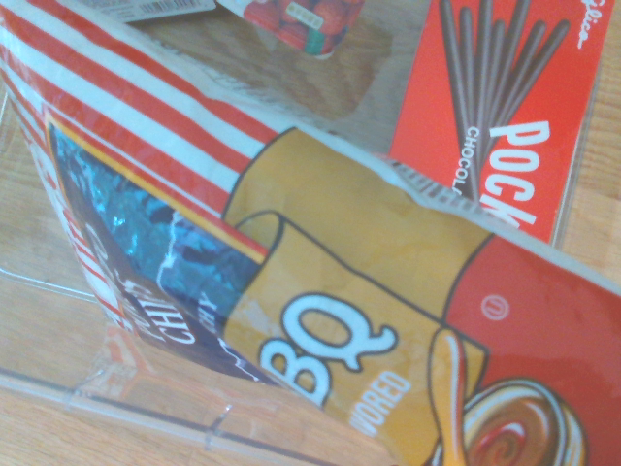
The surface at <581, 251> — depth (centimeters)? 22.1 centimetres.
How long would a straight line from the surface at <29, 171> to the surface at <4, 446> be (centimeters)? 11.3 centimetres.
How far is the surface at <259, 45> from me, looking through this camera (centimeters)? 23.8 centimetres.
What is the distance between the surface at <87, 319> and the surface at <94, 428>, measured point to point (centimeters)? 4.3 centimetres.
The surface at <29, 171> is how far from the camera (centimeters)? 24.8 centimetres.
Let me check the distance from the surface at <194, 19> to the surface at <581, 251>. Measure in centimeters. 17.6 centimetres.
